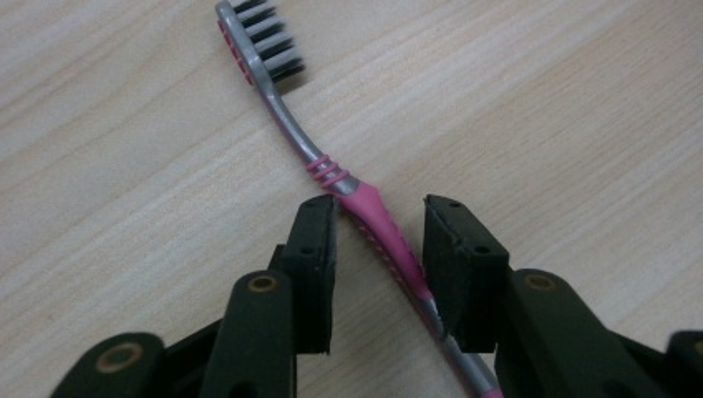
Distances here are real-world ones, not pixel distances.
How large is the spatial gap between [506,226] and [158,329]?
111mm

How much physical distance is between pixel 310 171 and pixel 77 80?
0.254 feet

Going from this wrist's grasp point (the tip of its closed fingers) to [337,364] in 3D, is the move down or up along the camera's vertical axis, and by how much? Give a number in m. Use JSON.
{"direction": "down", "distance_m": 0.042}

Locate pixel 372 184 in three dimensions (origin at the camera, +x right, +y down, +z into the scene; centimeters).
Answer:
(0.6, -0.5, 11.3)

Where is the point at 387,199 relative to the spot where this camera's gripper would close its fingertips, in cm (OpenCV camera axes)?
(0.1, -0.7, -0.1)

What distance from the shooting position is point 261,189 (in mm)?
111

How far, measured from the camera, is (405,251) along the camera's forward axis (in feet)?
0.353

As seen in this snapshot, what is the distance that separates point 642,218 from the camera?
0.385ft

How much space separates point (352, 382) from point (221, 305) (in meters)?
0.046

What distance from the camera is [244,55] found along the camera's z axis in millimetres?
105

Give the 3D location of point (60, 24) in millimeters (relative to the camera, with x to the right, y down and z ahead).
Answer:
(-90, -54, 111)

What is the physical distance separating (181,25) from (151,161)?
0.145 feet

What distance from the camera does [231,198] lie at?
0.360 feet

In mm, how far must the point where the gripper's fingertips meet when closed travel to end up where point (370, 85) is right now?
44

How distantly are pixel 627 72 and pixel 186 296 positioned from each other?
160mm

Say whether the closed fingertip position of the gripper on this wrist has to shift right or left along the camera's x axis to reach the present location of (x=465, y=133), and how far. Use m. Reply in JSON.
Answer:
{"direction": "right", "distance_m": 0.027}

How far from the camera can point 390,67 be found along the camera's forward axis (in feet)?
0.380

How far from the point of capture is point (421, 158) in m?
0.114

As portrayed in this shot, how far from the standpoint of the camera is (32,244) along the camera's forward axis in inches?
4.15

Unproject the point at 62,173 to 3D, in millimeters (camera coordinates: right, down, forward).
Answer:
(-87, -8, 107)

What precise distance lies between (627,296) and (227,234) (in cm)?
12.8

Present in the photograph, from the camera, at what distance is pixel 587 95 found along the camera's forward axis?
0.391ft
